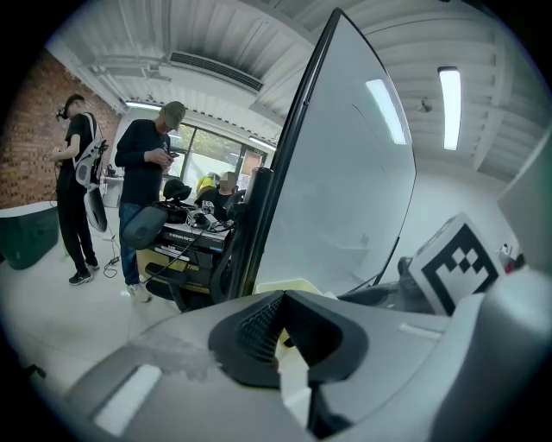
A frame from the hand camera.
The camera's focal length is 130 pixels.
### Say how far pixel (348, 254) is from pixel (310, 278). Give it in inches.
5.8 inches

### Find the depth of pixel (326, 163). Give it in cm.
19.3 centimetres

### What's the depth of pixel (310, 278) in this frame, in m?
0.279 metres

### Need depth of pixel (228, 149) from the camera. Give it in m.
3.357 metres

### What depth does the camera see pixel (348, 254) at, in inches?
13.4 inches

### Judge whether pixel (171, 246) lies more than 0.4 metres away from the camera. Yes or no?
Yes

